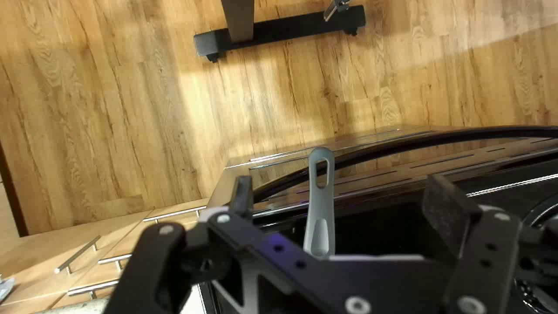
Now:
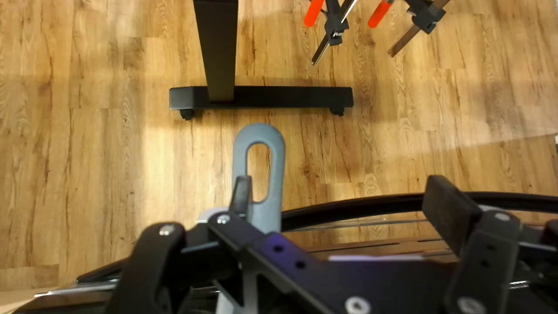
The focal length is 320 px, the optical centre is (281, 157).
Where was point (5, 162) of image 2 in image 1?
[76, 122]
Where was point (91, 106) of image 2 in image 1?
[129, 62]
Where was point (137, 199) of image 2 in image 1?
[187, 137]
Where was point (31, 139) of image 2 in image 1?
[89, 99]
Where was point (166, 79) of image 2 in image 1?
[186, 24]
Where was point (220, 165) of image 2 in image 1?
[250, 98]
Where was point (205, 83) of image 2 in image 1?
[224, 23]
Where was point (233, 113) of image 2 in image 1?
[253, 48]
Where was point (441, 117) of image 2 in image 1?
[455, 20]
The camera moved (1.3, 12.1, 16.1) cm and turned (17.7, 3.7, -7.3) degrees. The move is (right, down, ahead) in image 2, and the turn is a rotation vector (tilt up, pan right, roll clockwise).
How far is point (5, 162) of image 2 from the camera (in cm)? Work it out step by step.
Same point in image 1: (76, 122)
Lens distortion: small
Without the rotation = (76, 122) rotated by (-17.7, -3.7, 7.3) degrees = (45, 194)
Parallax in x = 45 - 5 = 40 px
Pixels from centre = 45 - 281 = -236 px
Depth = (focal length × move right - pixels from centre × move ahead) / parallax = (320 × 1.3 - (-236) × 16.1) / 40 = (416 - (-3799.6)) / 40 = 4215.6 / 40 = 105.4 cm
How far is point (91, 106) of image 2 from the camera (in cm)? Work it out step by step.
Same point in image 1: (129, 62)
Lens distortion: small
Without the rotation = (129, 62) rotated by (-17.7, -3.7, 7.3) degrees = (118, 143)
Parallax in y = 143 - 106 = 37 px
Pixels from centre = 143 - 157 = -14 px
Depth = (focal length × move down - pixels from centre × move ahead) / parallax = (320 × 12.1 - (-14) × 16.1) / 37 = (3872 - (-225.4)) / 37 = 4097.4 / 37 = 110.7 cm
